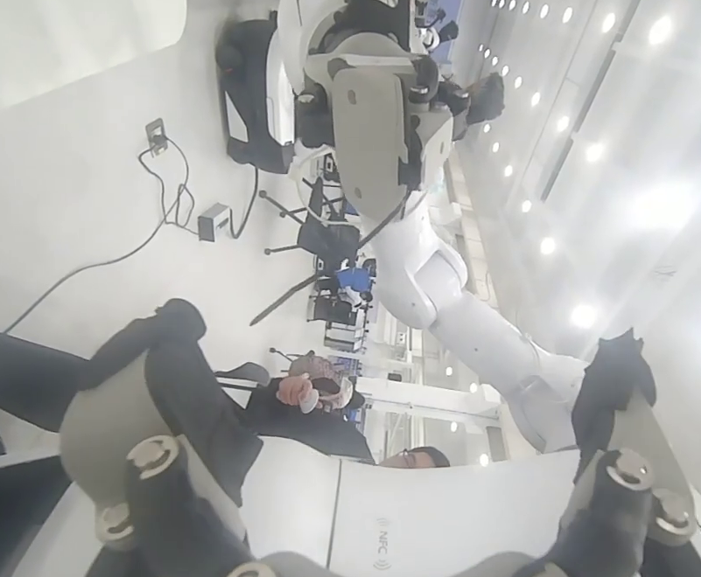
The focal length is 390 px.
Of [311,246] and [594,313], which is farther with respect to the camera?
[594,313]

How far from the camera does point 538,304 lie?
5.319 meters

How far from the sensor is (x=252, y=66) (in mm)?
2068

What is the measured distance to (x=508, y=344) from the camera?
1.668 ft

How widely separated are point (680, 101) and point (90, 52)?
17.844 feet

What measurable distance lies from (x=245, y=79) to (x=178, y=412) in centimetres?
228.1

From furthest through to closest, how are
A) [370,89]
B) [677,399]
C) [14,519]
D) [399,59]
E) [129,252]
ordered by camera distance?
[677,399], [129,252], [14,519], [399,59], [370,89]

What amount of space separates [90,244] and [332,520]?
1.427 meters

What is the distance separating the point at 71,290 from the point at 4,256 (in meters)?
0.249

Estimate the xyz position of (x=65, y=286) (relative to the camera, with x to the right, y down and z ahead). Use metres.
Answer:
(-0.852, 0.011, 1.350)

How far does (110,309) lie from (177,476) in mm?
1722

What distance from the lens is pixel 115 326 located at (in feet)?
5.312

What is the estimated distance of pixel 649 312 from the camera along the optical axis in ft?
12.394

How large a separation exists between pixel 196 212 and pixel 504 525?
82.02 inches

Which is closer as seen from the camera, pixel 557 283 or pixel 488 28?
pixel 557 283

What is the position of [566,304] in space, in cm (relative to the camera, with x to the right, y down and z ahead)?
(292.6, 23.6, 485.9)

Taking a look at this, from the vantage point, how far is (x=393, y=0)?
0.259 meters

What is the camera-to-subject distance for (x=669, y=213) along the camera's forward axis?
3796 mm

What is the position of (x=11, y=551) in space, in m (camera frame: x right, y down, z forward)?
(-0.405, 0.325, 0.509)

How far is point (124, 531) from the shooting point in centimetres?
6.9

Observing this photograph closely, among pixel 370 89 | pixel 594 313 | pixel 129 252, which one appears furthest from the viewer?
pixel 594 313

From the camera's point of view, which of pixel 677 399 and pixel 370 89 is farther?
pixel 677 399

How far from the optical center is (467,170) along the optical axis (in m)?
6.833
